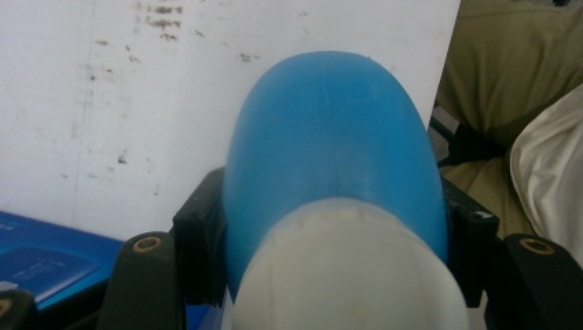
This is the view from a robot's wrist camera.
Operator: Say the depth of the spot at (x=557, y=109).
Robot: That's 13.6 inches.
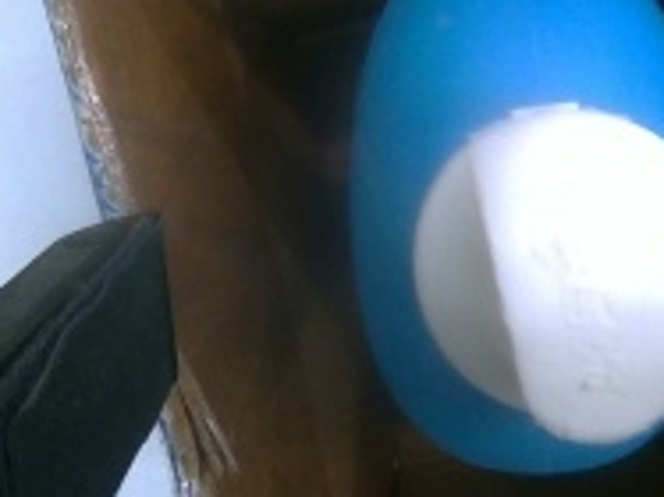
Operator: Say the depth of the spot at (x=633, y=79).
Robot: That's 3.9 inches.
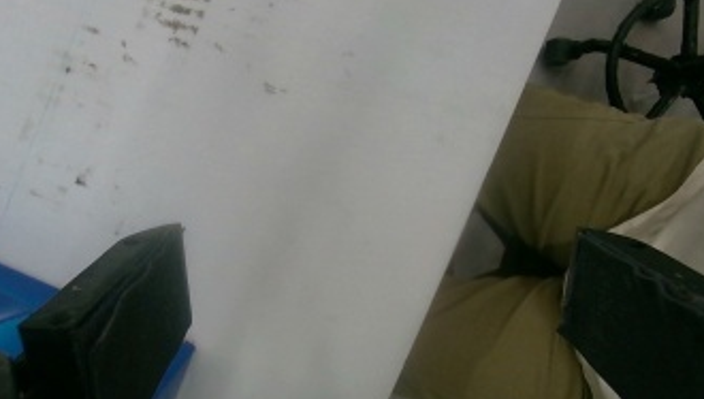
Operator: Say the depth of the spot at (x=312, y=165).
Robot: That's 12.7 inches.
